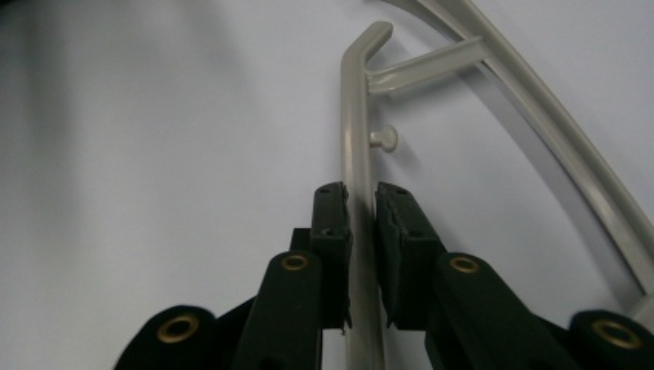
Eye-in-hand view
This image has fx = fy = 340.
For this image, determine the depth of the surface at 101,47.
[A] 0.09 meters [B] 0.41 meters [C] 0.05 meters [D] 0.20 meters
[D]
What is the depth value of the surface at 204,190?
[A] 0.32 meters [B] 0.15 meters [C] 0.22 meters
[B]
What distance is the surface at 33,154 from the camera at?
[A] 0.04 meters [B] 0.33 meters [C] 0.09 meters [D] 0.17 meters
[D]
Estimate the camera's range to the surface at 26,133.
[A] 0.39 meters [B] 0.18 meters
[B]
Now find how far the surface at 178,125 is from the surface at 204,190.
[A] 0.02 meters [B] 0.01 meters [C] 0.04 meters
[C]
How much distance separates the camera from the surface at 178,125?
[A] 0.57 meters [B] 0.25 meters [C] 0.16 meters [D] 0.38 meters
[C]
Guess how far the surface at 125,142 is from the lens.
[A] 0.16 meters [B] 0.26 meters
[A]
